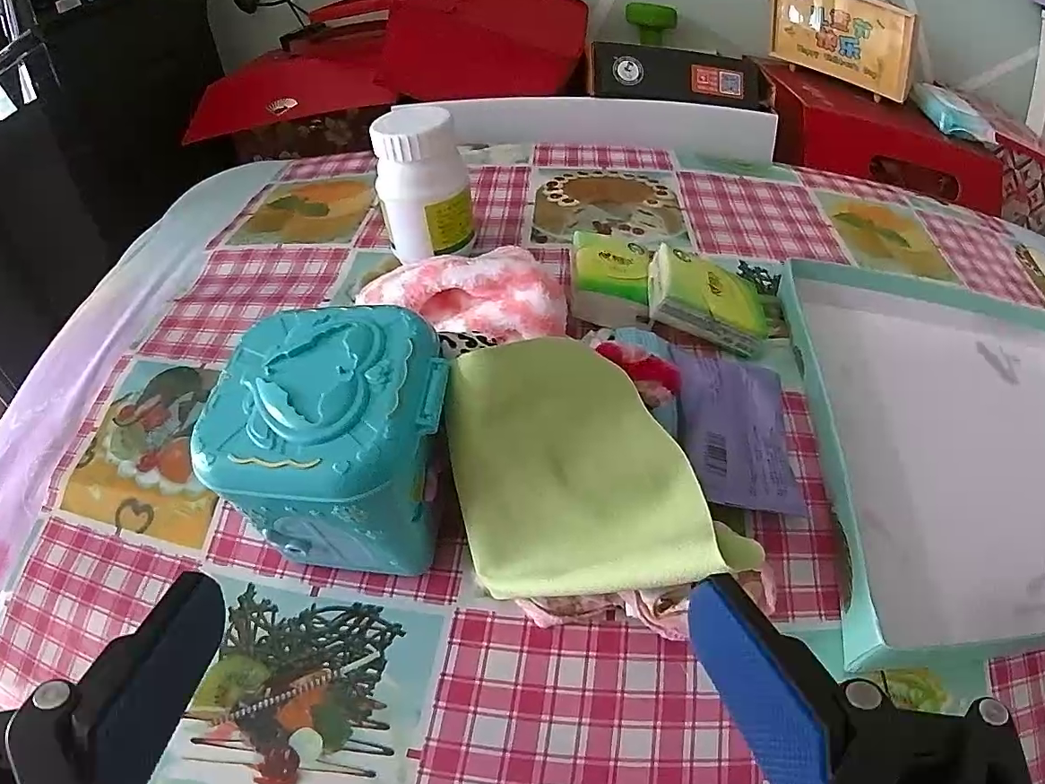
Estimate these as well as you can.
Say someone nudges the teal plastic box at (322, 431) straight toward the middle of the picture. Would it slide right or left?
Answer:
right
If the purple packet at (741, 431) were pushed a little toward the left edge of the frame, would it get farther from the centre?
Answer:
no
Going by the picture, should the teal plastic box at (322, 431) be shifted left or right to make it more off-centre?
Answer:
left
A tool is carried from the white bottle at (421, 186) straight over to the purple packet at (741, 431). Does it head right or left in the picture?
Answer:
right
